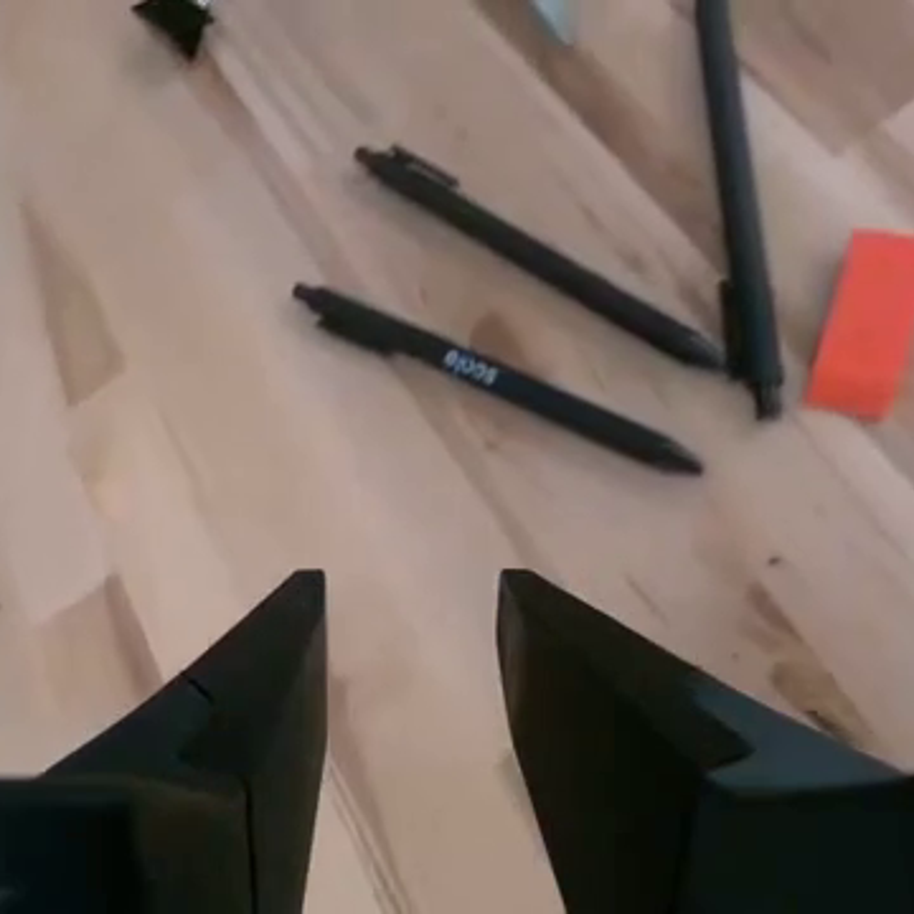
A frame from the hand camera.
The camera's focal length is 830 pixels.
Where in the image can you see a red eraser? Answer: (867, 323)
